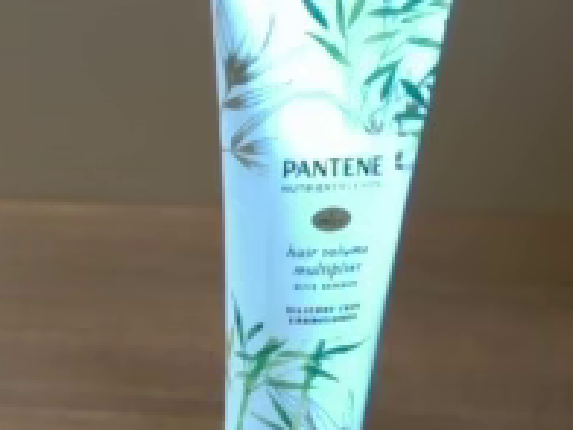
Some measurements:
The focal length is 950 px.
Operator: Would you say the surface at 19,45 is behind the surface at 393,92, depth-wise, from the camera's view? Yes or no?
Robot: Yes
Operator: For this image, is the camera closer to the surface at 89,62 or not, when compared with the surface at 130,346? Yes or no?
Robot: No
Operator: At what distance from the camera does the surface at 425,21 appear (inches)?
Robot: 11.7
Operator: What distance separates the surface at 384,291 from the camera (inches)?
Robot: 12.9
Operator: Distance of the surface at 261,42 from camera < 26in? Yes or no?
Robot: Yes
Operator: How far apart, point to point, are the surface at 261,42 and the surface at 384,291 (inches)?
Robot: 3.8
